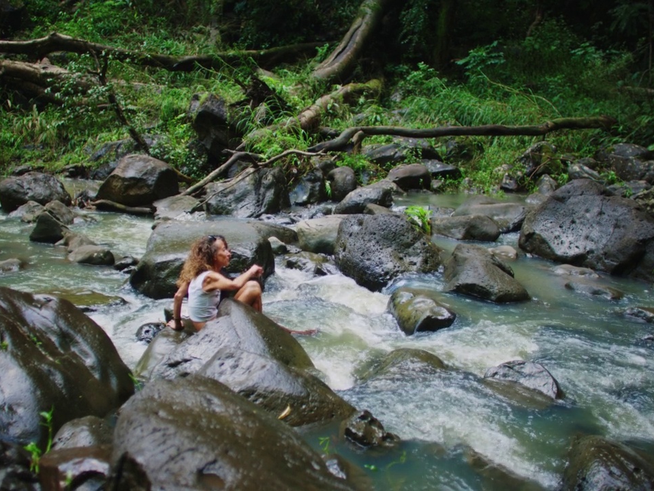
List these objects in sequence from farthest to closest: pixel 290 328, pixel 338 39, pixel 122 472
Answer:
1. pixel 338 39
2. pixel 290 328
3. pixel 122 472

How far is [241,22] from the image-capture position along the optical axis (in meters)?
19.6

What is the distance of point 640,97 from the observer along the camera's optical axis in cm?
1343

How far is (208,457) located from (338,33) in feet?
60.2

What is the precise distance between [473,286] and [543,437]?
2630 millimetres

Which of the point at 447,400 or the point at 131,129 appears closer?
the point at 447,400

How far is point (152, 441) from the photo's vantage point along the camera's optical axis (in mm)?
2261

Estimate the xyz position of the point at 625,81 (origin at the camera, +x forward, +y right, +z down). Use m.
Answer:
(14.48, 6.97, -3.83)

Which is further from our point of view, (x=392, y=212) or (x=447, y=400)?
(x=392, y=212)

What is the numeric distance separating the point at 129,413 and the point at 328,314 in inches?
138

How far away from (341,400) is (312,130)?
9.31 meters

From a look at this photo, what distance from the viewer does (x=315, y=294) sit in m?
6.36

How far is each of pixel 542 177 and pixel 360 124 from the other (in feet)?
13.1

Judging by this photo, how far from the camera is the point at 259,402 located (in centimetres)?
343

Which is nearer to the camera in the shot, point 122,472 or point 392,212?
point 122,472

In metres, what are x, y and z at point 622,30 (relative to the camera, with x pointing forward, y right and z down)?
(15.62, 7.44, -5.42)

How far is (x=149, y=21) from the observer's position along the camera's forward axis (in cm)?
1981

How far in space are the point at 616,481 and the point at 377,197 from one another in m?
6.96

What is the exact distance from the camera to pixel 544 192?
36.7ft

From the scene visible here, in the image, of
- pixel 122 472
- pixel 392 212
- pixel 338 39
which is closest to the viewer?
pixel 122 472

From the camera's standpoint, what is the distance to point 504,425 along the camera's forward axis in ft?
12.4

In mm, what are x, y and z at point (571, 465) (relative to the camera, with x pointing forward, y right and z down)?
(3271, 1292, 1164)

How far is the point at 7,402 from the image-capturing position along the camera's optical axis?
10.0 feet
